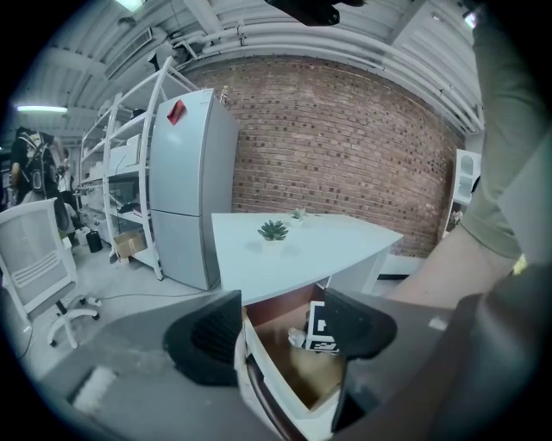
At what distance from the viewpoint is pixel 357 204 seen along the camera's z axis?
3.965 feet

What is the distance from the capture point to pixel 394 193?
3.677ft

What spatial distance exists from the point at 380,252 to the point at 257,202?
1.165 meters

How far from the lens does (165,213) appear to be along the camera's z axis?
2.516 feet

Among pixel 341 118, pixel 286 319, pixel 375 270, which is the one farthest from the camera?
pixel 341 118

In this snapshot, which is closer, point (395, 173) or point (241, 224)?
point (241, 224)

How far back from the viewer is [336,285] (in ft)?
3.031

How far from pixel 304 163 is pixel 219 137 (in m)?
0.764

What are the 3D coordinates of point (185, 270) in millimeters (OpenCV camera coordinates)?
(-766, 397, 889)

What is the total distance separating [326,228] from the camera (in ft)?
2.175

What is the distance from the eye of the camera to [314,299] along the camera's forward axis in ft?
1.463

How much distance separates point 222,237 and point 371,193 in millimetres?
1400

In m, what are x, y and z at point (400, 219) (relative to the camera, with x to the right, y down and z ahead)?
(1.392, -0.037, 1.181)

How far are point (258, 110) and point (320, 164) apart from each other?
83.4cm

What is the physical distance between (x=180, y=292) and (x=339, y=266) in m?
1.217

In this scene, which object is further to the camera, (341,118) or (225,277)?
(341,118)

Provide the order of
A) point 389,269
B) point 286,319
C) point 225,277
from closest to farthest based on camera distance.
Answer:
point 225,277
point 286,319
point 389,269

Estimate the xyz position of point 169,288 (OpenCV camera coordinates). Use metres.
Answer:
(-0.956, 0.571, 0.853)

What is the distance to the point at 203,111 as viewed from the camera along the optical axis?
0.578 meters

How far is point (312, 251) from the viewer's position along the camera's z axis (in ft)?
1.295

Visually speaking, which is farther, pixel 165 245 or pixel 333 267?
pixel 165 245

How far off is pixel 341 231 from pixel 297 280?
0.488m

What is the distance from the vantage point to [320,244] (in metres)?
0.455
